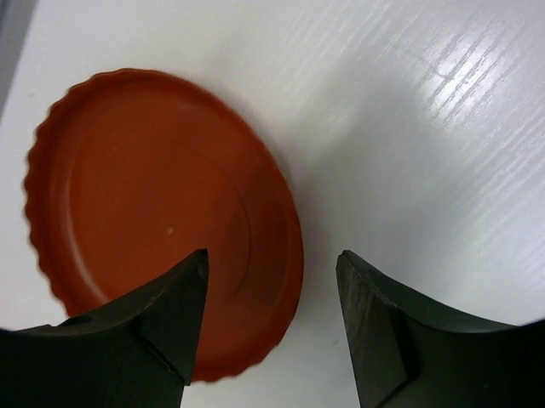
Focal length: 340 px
**Question:** Estimate the distance from the camera to the lone red-brown plate seen at 162,212. I need it in cm. Number only.
**Answer:** 19.2

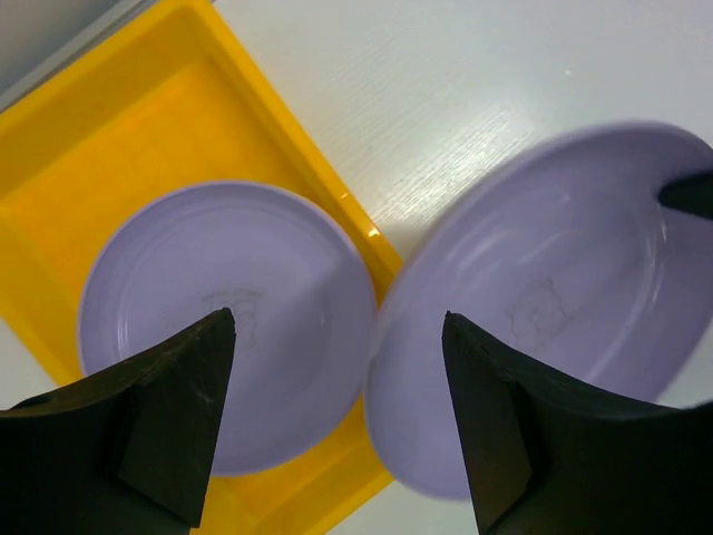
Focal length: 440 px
**Question:** Estimate the distance from the camera to the yellow bin seen at 78,146. I need it in cm. Number only.
**Answer:** 35.2

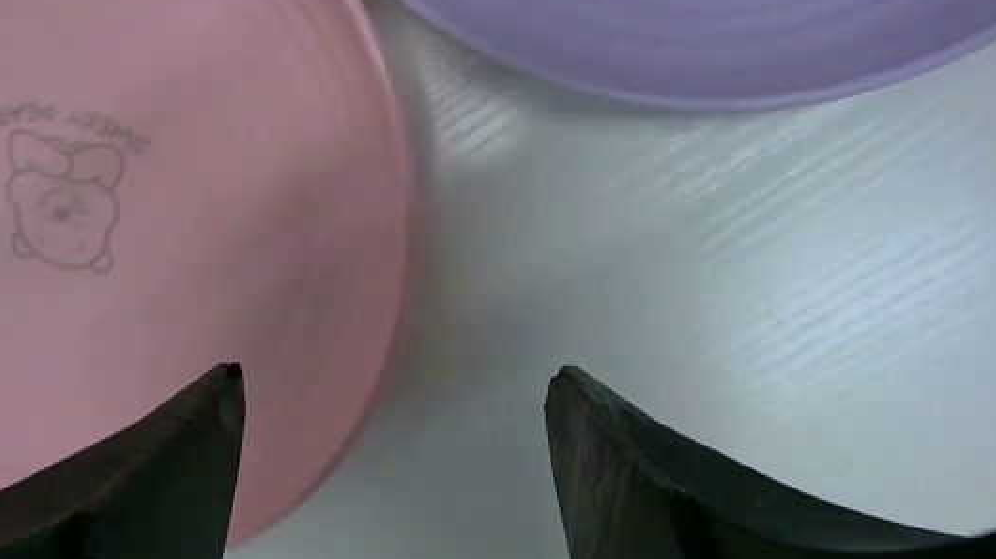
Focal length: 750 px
**Question:** Estimate the distance from the camera to the pink plate seen at 33,168. I need it in cm. Number only.
**Answer:** 20.2

